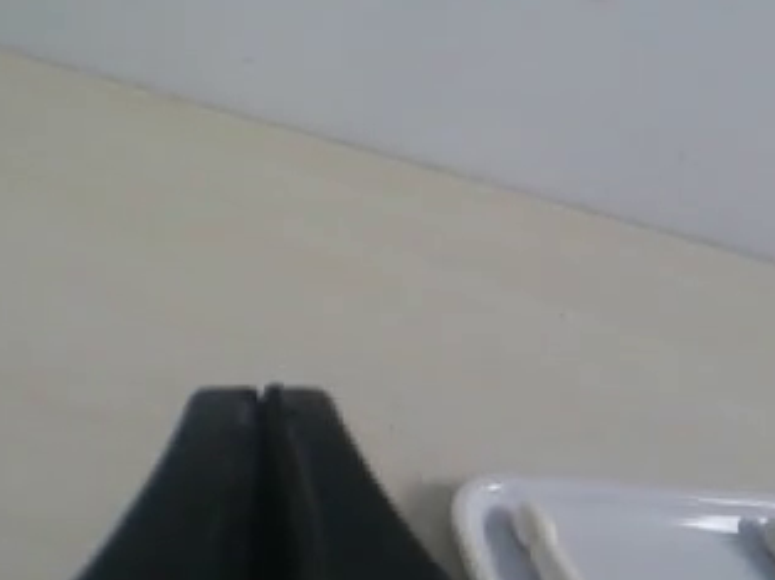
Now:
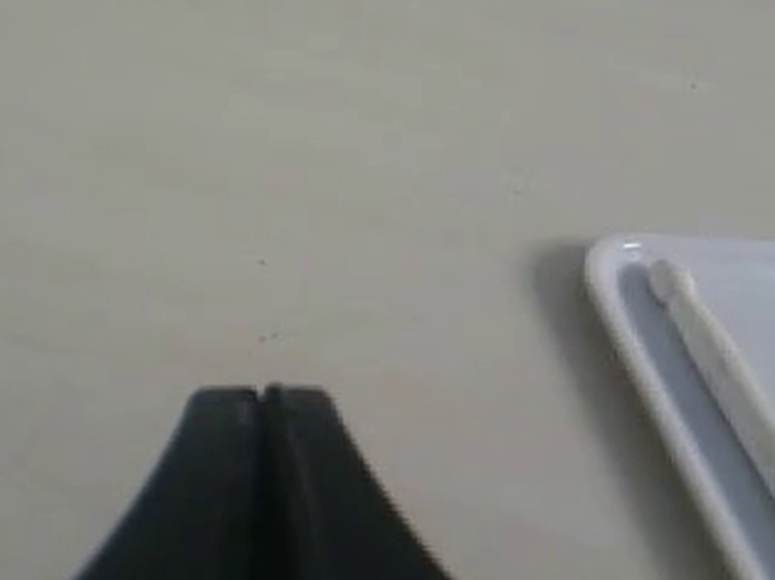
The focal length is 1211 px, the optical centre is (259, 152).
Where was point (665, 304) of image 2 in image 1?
[527, 549]
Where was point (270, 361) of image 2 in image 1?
out of view
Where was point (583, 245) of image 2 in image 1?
[451, 486]
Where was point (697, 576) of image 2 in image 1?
out of view
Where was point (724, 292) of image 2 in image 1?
[583, 535]
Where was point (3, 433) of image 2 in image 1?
out of view
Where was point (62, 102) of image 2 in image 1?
out of view
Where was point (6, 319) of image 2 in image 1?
out of view
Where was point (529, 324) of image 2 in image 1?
hidden
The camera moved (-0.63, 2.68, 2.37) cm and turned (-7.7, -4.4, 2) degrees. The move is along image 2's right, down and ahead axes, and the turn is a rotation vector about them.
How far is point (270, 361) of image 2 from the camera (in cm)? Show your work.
In image 1: out of view, so can't triangulate
Depth by eye ≈ 37.4 cm
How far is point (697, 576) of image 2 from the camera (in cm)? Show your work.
In image 1: out of view, so can't triangulate
Depth by eye ≈ 33.9 cm
